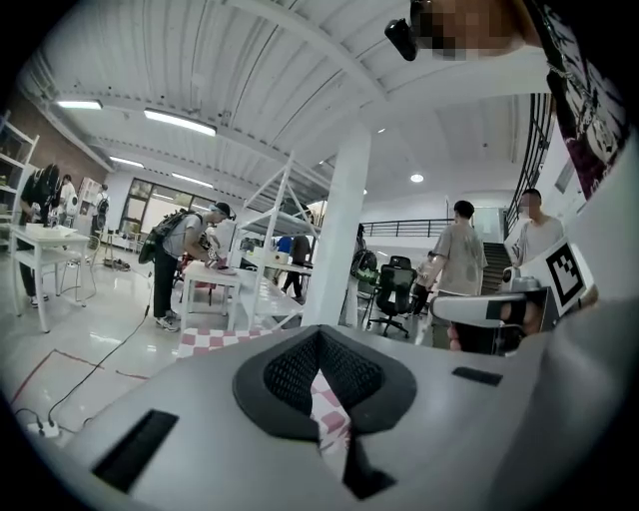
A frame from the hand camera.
camera-to-spot at (213, 290) distance: 2.81 metres
the spot at (417, 209) vs the spot at (183, 302) closest: the spot at (183, 302)
nearer of the spot at (277, 147) and the spot at (315, 302): the spot at (315, 302)
the spot at (383, 127) depth (from camera): 1.25 metres
